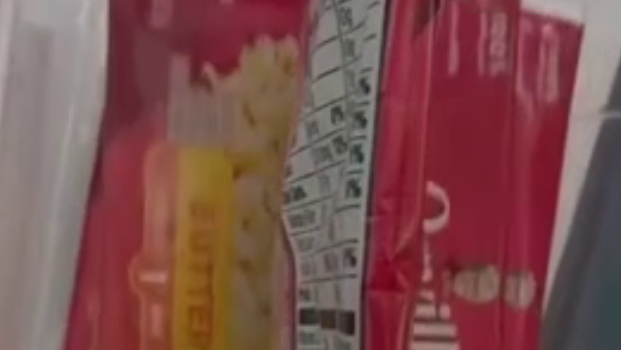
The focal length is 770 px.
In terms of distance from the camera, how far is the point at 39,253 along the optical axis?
0.826 feet

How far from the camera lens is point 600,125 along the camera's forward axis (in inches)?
12.67

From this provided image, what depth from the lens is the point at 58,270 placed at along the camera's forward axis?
0.253 metres

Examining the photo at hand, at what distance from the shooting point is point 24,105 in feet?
0.826

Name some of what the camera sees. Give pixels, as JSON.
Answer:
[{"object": "pinched bag", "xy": [374, 125]}]

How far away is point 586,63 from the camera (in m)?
0.313

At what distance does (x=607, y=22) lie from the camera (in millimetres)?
317

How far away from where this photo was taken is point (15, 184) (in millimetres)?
250
